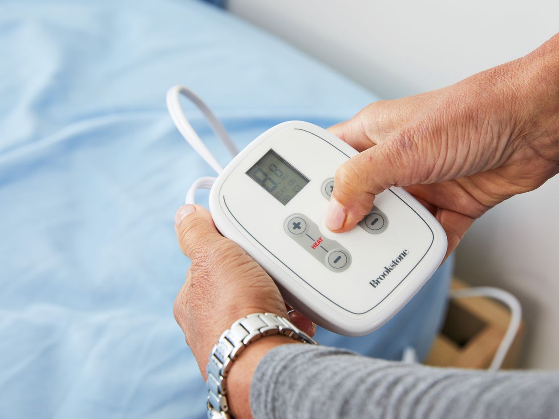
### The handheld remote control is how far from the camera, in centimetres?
Measured from the camera, the handheld remote control is 36.4 cm away.

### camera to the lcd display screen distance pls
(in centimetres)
The estimated depth of the lcd display screen from the camera is 37.9 cm.

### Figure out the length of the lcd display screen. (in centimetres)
The estimated length of the lcd display screen is 2.9 cm.

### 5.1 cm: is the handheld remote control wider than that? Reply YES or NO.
YES

